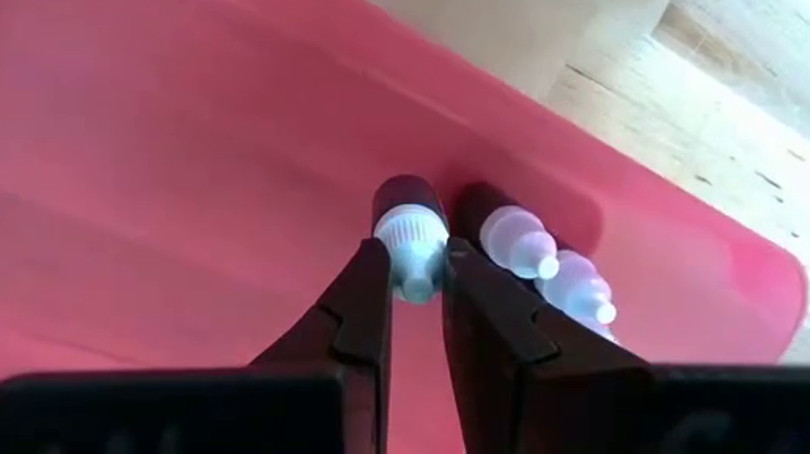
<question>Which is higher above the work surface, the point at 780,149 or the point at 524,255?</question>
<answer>It's the point at 524,255.</answer>
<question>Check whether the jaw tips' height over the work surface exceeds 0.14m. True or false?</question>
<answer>False</answer>
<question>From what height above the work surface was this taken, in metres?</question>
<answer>The camera is at 0.16m.</answer>
